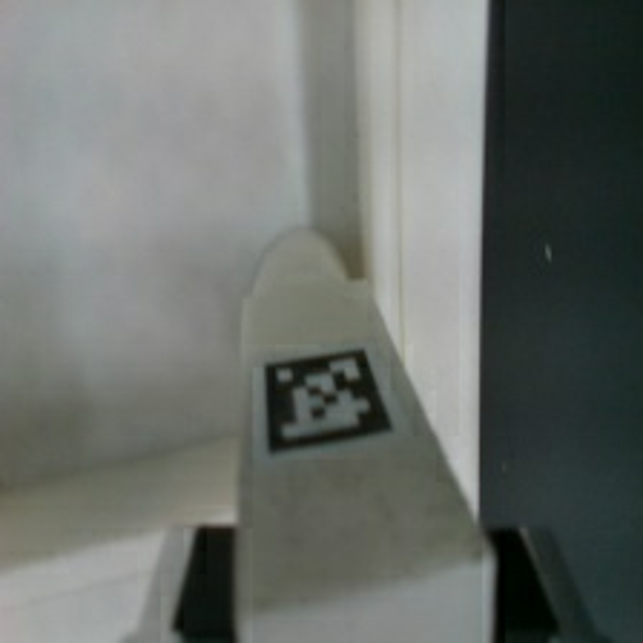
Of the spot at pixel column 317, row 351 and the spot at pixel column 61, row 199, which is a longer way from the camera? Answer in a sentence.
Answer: I'd go with the spot at pixel column 61, row 199.
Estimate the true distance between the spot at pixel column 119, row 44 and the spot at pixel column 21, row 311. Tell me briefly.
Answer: Approximately 2.1 inches.
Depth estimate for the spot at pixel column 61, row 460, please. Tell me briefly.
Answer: 5.6 inches, roughly.
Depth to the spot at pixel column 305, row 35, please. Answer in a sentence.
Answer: The spot at pixel column 305, row 35 sits about 4.9 inches away.
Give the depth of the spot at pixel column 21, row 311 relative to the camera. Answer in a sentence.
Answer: The camera is 5.2 inches from the spot at pixel column 21, row 311.
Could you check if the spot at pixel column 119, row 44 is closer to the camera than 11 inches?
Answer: Yes
